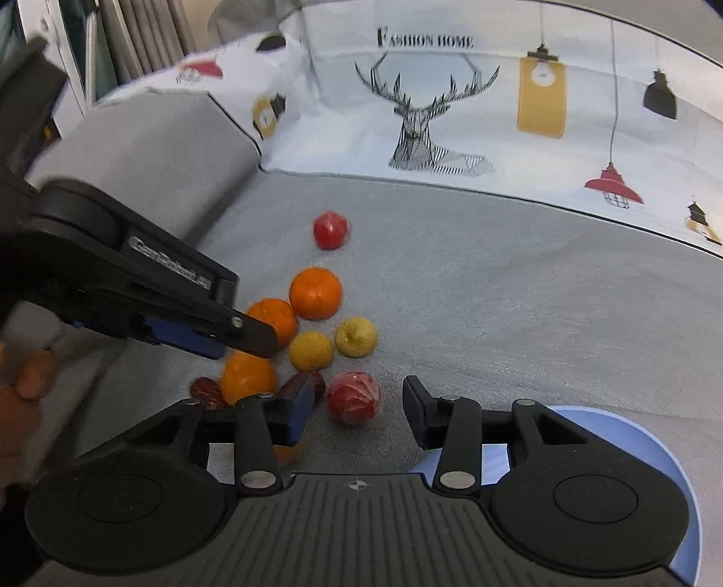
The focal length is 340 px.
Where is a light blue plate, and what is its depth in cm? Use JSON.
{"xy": [611, 426], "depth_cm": 13.9}
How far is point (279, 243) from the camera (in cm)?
31.1
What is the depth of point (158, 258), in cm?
9.4
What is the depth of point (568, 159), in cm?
32.5
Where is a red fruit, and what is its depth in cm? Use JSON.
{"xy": [332, 229], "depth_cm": 28.3}
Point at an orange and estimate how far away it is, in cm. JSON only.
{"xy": [315, 292], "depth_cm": 23.3}
